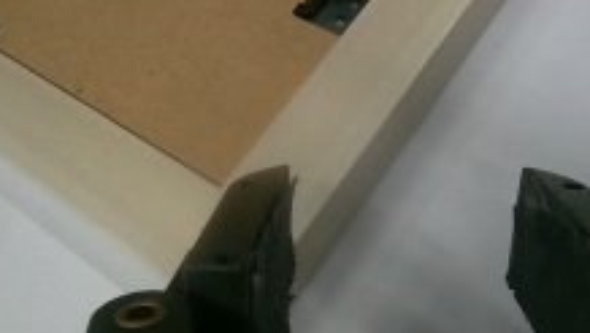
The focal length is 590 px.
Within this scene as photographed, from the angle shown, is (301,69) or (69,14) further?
(69,14)

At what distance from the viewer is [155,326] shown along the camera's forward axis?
67 millimetres

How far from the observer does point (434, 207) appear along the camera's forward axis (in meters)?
0.137

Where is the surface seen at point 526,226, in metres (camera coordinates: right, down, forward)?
(0.037, 0.009, 0.090)

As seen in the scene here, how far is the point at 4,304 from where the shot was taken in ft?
0.506

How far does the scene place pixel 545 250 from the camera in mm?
83

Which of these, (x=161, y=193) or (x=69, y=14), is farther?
(x=69, y=14)

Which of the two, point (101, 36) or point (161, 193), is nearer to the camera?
point (161, 193)

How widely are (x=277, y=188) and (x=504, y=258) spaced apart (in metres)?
0.064

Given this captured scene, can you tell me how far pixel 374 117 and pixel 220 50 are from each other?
0.056 meters

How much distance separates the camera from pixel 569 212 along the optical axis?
7.9 cm

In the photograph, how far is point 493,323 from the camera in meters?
0.121

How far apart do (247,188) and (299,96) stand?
0.039 meters

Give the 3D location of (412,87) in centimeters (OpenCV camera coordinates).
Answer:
(2.5, -1.6, 12.1)

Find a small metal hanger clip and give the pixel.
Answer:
(331,1)

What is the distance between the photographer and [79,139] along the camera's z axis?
13.8 centimetres

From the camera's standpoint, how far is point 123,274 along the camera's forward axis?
141mm
